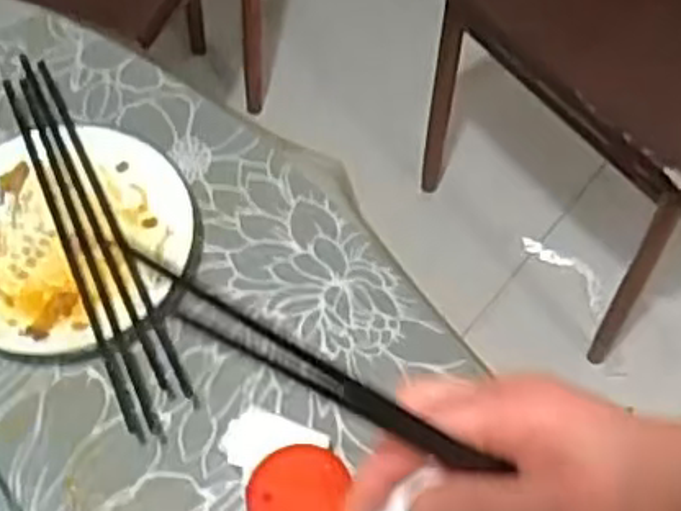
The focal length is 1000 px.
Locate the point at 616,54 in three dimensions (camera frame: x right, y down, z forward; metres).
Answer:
(0.353, -0.257, 1.287)

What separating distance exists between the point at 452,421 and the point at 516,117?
1.302 metres

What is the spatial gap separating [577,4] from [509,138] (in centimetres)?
33.8

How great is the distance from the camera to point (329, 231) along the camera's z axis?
0.628 meters

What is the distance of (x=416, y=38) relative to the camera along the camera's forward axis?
1.855 metres

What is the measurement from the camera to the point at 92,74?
0.695 metres

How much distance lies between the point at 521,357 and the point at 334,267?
840mm

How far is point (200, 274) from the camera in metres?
0.611

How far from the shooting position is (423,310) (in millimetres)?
602

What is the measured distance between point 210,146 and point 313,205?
84 mm

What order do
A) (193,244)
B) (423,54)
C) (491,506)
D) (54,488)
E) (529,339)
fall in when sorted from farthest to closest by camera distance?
(423,54)
(529,339)
(193,244)
(54,488)
(491,506)

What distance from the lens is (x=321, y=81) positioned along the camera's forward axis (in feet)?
5.873

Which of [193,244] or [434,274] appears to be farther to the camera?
[434,274]

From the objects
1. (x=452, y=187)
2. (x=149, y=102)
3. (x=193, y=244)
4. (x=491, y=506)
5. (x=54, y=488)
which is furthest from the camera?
(x=452, y=187)

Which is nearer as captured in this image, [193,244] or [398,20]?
[193,244]

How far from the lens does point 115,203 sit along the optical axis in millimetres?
627

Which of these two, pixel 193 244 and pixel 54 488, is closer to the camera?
pixel 54 488

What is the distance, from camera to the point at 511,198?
1.576 meters

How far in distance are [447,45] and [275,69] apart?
1.303 ft

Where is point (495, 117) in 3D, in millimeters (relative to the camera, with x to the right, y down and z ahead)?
(244, -218, 1583)

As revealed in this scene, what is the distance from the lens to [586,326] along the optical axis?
4.685 feet

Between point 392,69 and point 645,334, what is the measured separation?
2.299 feet

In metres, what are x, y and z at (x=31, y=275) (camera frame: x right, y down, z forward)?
(-0.185, 0.012, 0.602)
